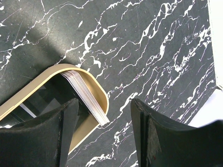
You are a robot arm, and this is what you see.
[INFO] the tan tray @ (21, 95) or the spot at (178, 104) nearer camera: the tan tray @ (21, 95)
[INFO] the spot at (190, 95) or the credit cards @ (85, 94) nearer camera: the credit cards @ (85, 94)
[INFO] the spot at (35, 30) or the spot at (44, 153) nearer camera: the spot at (44, 153)
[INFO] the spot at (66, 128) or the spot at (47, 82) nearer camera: the spot at (66, 128)
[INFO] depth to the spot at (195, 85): 41.0 centimeters
